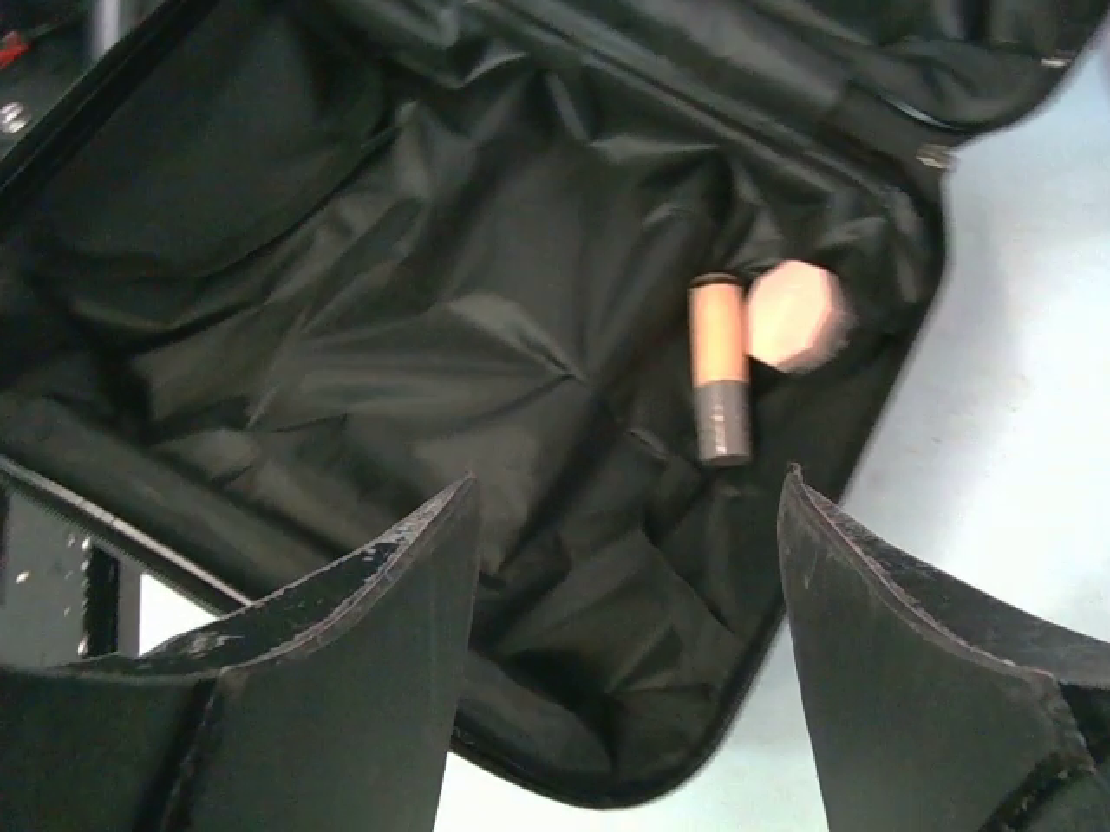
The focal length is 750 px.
Question: Compute the depth of the dark cap in camera coordinates. Use cm.
Answer: The estimated depth of the dark cap from the camera is 44.5 cm.

Question: I'd like to know the width of the pink octagonal compact. Use cm.
Answer: To grasp the pink octagonal compact, the gripper must open about 6.4 cm.

Question: How far off is the dark cap @ column 720, row 370 from the pink octagonal compact @ column 796, row 314 (cm)?
Answer: In the real scene, the pink octagonal compact and the dark cap are separated by 5.5 cm, point to point.

